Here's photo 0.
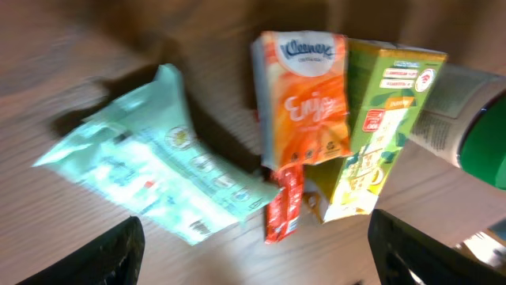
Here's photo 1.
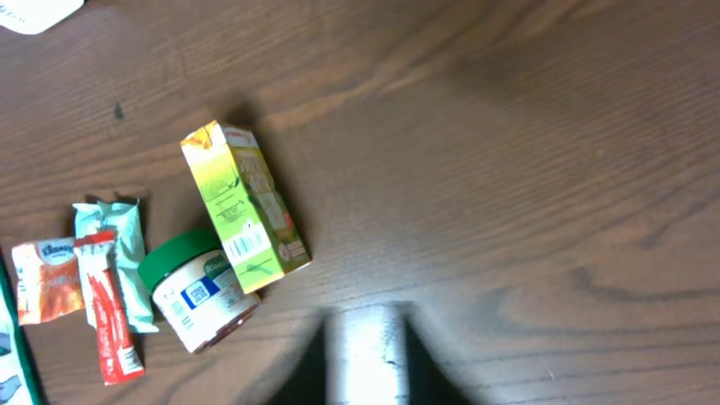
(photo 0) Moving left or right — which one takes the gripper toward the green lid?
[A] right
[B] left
[A] right
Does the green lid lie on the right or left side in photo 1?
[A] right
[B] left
[B] left
